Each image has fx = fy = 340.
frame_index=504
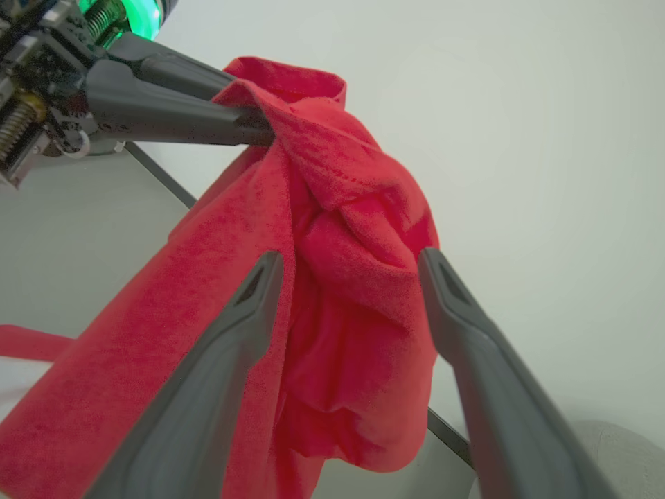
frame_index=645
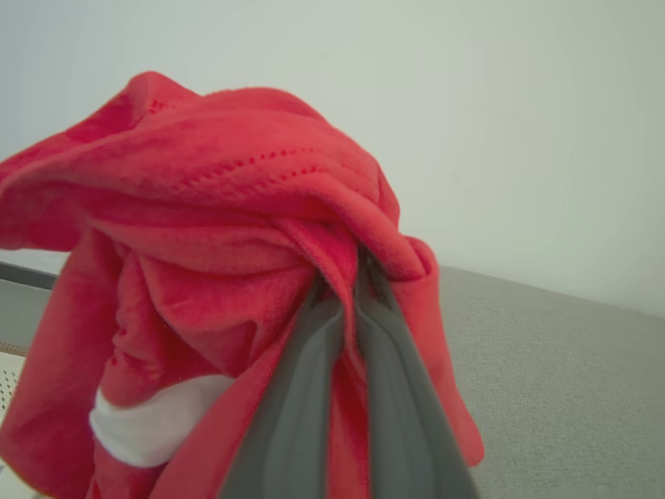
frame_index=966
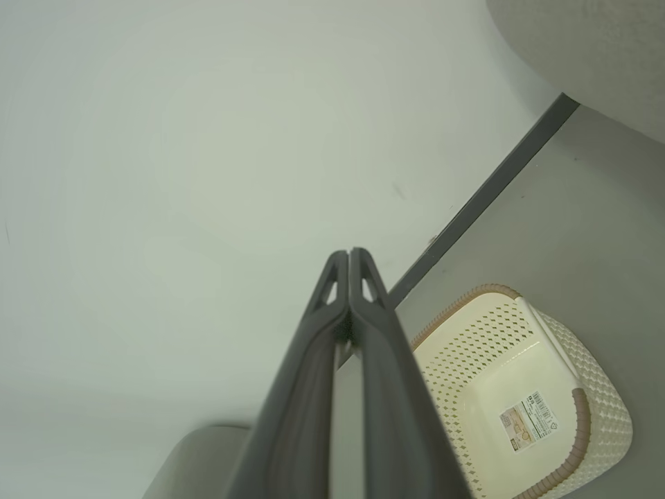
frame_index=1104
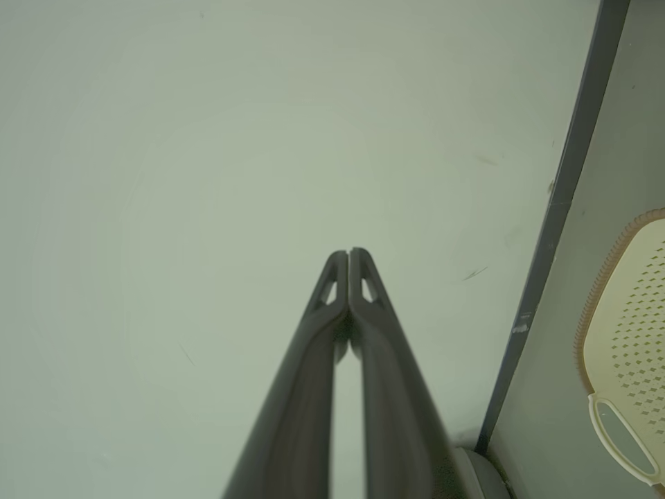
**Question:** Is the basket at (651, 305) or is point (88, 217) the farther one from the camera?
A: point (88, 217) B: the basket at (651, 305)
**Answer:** A

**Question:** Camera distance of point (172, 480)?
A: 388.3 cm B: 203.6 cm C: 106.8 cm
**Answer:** C

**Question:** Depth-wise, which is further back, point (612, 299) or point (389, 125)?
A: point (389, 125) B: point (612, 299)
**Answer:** A

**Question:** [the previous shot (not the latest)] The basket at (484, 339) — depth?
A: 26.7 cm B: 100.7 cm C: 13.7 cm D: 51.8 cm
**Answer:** D

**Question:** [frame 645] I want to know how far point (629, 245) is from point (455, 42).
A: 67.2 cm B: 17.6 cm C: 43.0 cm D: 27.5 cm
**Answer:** C

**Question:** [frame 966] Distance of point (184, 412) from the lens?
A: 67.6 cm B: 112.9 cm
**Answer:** B

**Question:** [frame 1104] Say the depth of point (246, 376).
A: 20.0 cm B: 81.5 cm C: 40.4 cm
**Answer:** B

